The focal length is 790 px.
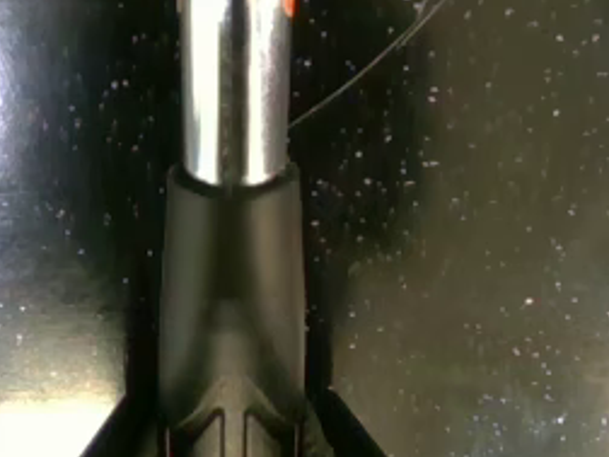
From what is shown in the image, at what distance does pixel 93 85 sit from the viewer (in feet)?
0.264

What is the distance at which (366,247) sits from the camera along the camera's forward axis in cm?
9.3

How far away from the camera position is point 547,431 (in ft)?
0.355

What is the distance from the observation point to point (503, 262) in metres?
0.096

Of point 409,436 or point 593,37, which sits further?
point 409,436

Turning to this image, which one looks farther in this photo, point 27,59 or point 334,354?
point 334,354

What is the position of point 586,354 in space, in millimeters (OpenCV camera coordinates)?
(34, 15, 103)

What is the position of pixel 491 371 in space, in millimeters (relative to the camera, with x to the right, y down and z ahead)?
(23, 17, 103)

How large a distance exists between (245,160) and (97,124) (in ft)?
0.059

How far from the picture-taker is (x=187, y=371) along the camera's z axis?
0.273 ft

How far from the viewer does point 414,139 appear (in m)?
0.088

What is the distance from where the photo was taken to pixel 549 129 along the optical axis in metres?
0.089

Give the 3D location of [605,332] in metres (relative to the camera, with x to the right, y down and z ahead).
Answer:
(0.036, 0.012, 0.102)

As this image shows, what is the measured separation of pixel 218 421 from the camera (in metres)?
0.084

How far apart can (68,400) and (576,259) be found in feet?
0.208

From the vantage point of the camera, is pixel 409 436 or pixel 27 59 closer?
pixel 27 59

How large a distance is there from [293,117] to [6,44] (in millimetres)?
31

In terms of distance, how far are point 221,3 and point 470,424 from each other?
65mm

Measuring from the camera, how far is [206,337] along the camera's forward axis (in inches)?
3.20
